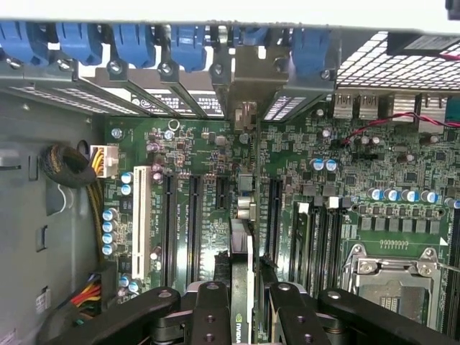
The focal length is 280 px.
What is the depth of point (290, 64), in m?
0.106
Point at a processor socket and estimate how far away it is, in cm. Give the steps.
Pixel: (401, 284)
Edges: (341, 282), (439, 289)
Span in the image = sqrt((439 - 341)^2 + (289 - 282)^2) = 98 px
Physical span: about 7.7 cm
Depth = focal length * physical span / span in the image = 280 * 7.7 / 98 = 22.0 cm
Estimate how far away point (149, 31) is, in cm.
9.8
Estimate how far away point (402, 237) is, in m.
0.218
